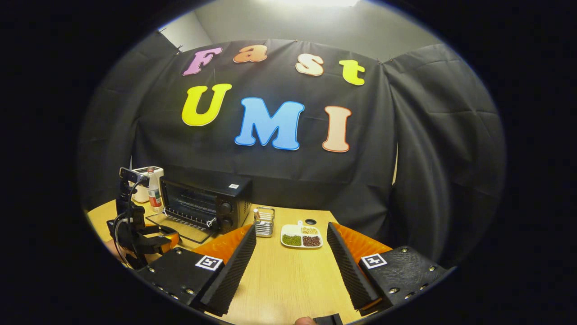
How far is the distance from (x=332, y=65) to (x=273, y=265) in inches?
46.42

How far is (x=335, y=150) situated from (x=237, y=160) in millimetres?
526

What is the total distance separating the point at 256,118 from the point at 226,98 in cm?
24.1

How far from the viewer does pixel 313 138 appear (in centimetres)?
73.6

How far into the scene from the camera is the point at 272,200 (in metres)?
0.757

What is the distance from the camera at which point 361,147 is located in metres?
0.743

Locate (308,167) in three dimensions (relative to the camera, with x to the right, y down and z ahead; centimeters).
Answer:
(9.3, 1.3, 74.8)

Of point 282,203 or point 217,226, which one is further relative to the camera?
point 282,203

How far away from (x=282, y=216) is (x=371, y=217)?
542 mm

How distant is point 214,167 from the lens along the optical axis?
73.4cm

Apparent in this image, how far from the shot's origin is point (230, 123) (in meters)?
0.711

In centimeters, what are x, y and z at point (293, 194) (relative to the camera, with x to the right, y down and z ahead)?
(1.9, 17.4, 75.7)

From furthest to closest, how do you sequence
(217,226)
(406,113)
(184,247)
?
(406,113) → (217,226) → (184,247)

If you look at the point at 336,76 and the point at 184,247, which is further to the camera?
the point at 336,76

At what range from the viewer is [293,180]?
75.1 centimetres

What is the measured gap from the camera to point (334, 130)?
0.735 m

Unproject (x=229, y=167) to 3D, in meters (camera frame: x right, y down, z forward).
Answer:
(-0.331, 0.013, 0.738)

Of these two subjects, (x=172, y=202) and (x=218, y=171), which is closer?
(x=172, y=202)

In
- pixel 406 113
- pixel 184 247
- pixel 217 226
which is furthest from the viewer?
pixel 406 113

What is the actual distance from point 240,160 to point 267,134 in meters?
0.215

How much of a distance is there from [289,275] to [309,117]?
0.772 meters

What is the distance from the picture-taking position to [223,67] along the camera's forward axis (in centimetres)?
66.4

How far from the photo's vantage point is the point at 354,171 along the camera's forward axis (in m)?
0.756
